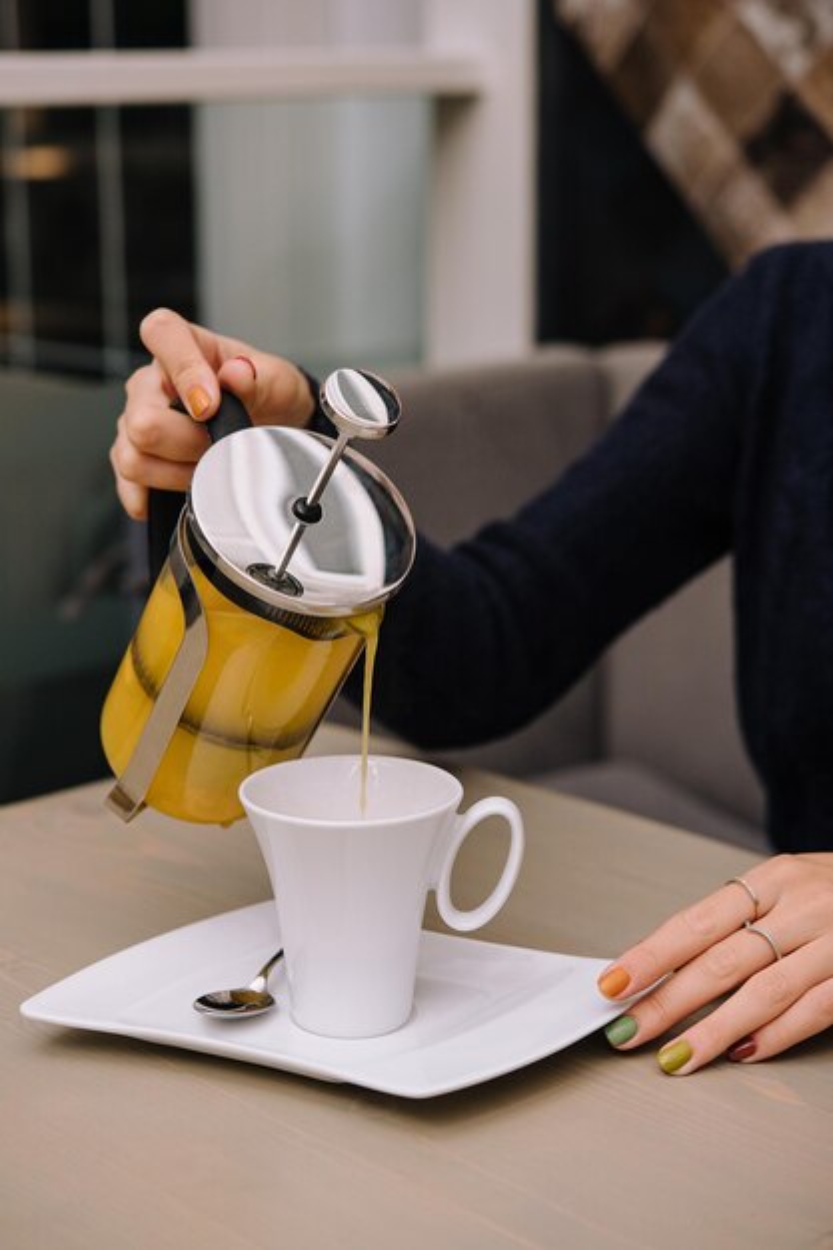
- How long is the french press in actual size?
- about 193 millimetres
- Can the hand, opened 69 millimetres, get around the white mug? (Y/N)
- N
- Give me a length estimate for the white square plate.
- about 225 millimetres
- What depth would a depth sensor at the camera report for the white mug?
- about 996 millimetres
- Find the distance between the white square plate and the camera.
- about 1007 millimetres
- How far away from the viewer does the french press sit?
- about 1026 millimetres
